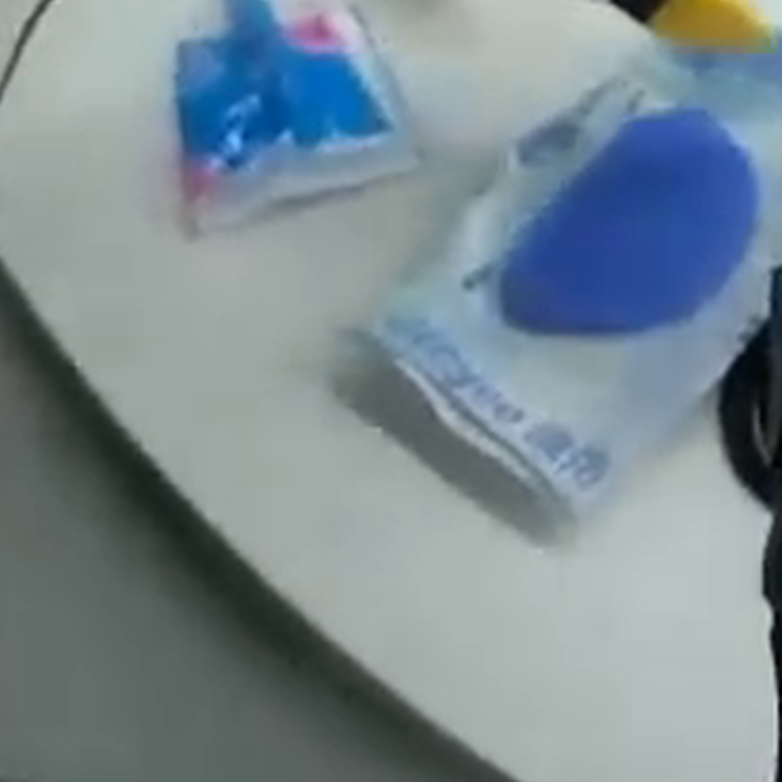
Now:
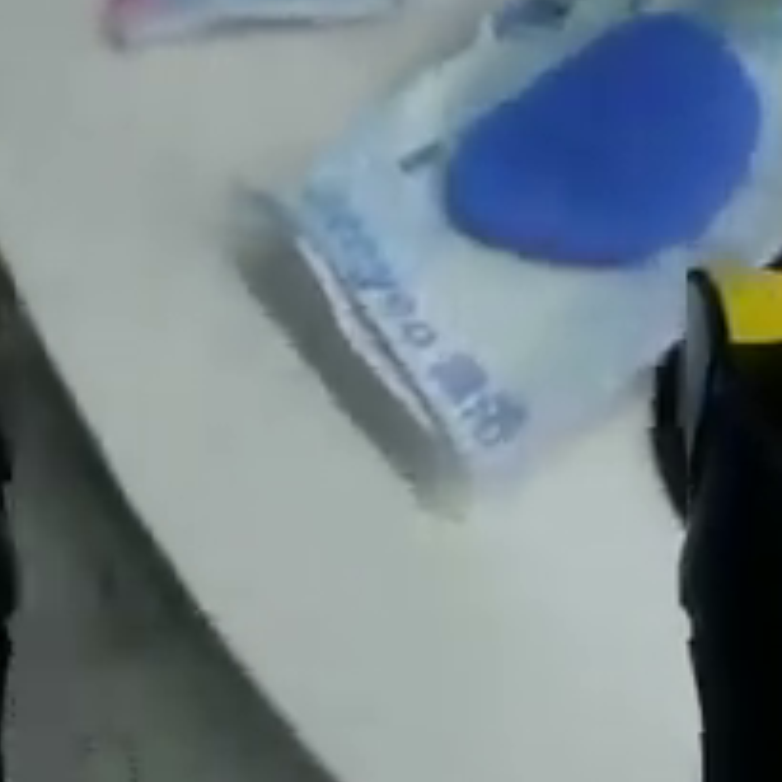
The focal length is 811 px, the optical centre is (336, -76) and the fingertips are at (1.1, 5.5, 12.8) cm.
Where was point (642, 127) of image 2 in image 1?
[657, 209]
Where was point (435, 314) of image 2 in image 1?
[517, 395]
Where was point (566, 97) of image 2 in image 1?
[588, 199]
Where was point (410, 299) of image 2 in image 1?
[494, 387]
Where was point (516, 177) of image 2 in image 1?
[560, 275]
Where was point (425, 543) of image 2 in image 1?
[537, 574]
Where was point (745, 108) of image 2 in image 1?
[742, 172]
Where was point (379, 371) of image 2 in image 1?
[483, 448]
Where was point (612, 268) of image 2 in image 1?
[653, 328]
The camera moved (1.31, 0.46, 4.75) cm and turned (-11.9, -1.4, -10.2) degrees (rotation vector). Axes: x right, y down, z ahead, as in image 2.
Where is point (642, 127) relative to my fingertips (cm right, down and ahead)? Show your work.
In image 1: (657, 209)
Lens distortion: too large to triangulate
Estimated depth ≈ 23.1 cm
Right of the camera ≈ 9.4 cm
Down from the camera ≈ 6.3 cm
From the fingertips = (right, down, depth) - fingertips = (9.4, 6.3, 23.1) - (1.1, 5.5, 12.8) = (8.3, 0.8, 10.3) cm
Would closing now pinch that exact spot? no
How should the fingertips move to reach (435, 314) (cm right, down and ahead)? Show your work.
In image 1: (517, 395)
Lens distortion: too large to triangulate
Estimated depth ≈ 19.6 cm
Right of the camera ≈ 2.6 cm
Down from the camera ≈ 10.4 cm
From the fingertips = (right, down, depth) - fingertips = (2.6, 10.4, 19.6) - (1.1, 5.5, 12.8) = (1.5, 4.9, 6.8) cm
Would closing now pinch that exact spot? no
